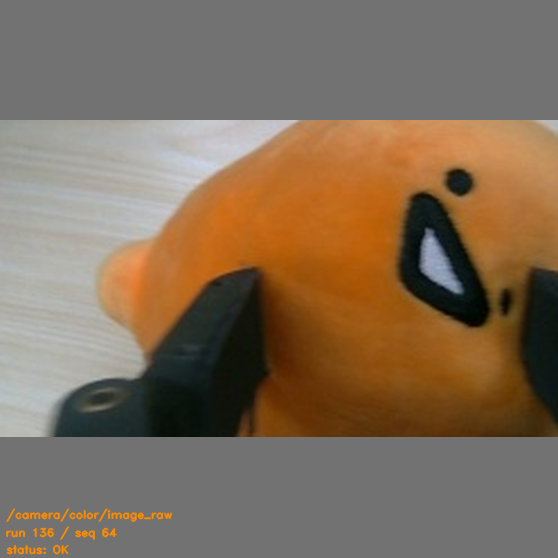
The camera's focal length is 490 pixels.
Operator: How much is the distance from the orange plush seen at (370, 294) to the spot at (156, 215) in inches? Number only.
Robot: 6.6
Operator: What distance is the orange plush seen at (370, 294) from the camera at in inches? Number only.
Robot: 3.7
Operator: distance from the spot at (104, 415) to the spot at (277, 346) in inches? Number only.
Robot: 1.7
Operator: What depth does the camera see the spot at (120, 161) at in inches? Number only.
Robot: 10.0
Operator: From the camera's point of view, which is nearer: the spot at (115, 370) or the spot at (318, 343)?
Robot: spot at (318, 343)
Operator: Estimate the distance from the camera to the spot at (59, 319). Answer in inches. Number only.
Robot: 9.2
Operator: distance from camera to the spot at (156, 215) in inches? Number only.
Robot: 9.5
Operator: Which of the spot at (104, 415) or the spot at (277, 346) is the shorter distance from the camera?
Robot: spot at (104, 415)
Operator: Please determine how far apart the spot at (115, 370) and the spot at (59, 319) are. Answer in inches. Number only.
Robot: 1.5
